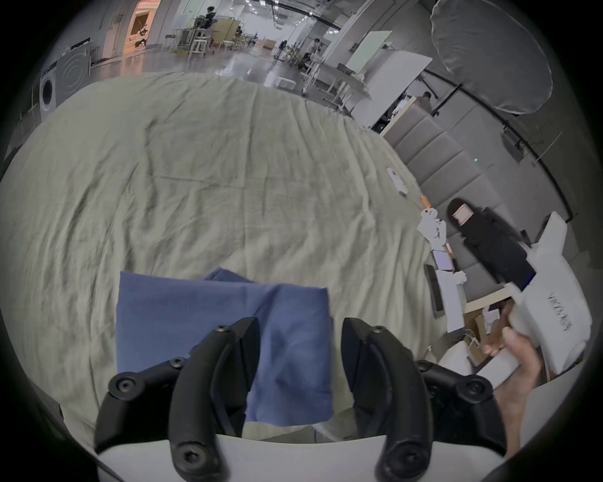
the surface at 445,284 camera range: 47.0cm
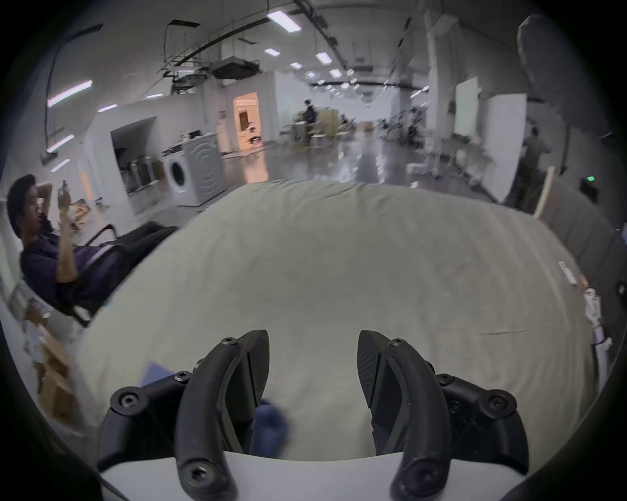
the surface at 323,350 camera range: 27.8cm
